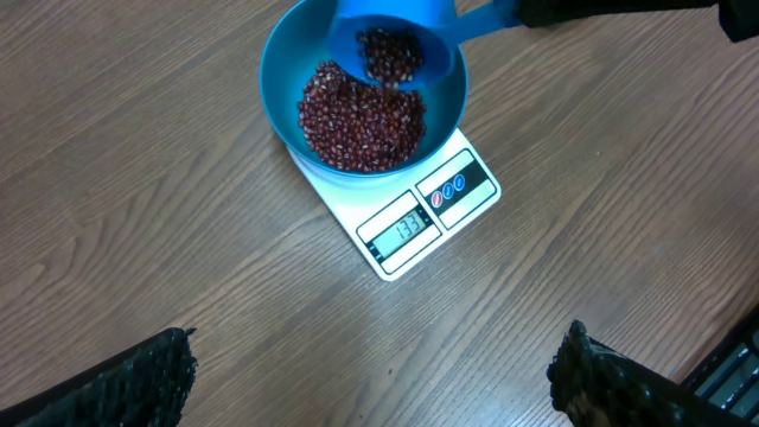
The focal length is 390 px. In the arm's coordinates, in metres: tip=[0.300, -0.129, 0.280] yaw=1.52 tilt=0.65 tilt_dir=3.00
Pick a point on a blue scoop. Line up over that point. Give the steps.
Blue scoop: at (425, 17)
Where the gripper would land: (360, 304)
Error right in the image ≈ 0.032 m
Error up in the image ≈ 0.173 m
Image right, in the arm's axes = (cos(yaw), sin(yaw)) = (cos(1.52), sin(1.52)) = (0.051, 0.999)
Image up, in the arm's axes = (-sin(yaw), cos(yaw)) = (-0.999, 0.051)
Move = error right * image right + error up * image up = 0.032 * (0.051, 0.999) + 0.173 * (-0.999, 0.051) = (-0.171, 0.041) m
Goal = tip + move = (0.300, -0.129) + (-0.171, 0.041) = (0.129, -0.088) m
Distance to move = sqrt((-0.171)^2 + 0.041^2) = 0.176 m
Lined up already (within 0.02 m)? 0.176 >= 0.02, so no
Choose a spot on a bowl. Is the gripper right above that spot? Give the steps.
Bowl: at (297, 49)
Where the gripper would land: (360, 304)
Error right in the image ≈ -0.060 m
Error up in the image ≈ 0.222 m
Image right, in the arm's axes = (cos(yaw), sin(yaw)) = (cos(1.52), sin(1.52)) = (0.051, 0.999)
Image up, in the arm's axes = (-sin(yaw), cos(yaw)) = (-0.999, 0.051)
Move = error right * image right + error up * image up = -0.060 * (0.051, 0.999) + 0.222 * (-0.999, 0.051) = (-0.225, -0.049) m
Goal = tip + move = (0.300, -0.129) + (-0.225, -0.049) = (0.075, -0.178) m
Distance to move = sqrt((-0.225)^2 + (-0.049)^2) = 0.230 m
Lined up (within 0.02 m)? 0.230 >= 0.02, so no
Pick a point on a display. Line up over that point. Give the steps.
Display: at (409, 224)
Where the gripper would land: (360, 304)
Error right in the image ≈ 0.046 m
Error up in the image ≈ 0.076 m
Image right, in the arm's axes = (cos(yaw), sin(yaw)) = (cos(1.52), sin(1.52)) = (0.051, 0.999)
Image up, in the arm's axes = (-sin(yaw), cos(yaw)) = (-0.999, 0.051)
Move = error right * image right + error up * image up = 0.046 * (0.051, 0.999) + 0.076 * (-0.999, 0.051) = (-0.074, 0.050) m
Goal = tip + move = (0.300, -0.129) + (-0.074, 0.050) = (0.226, -0.079) m
Distance to move = sqrt((-0.074)^2 + 0.050^2) = 0.089 m
Lined up already (within 0.02 m)? 0.089 >= 0.02, so no
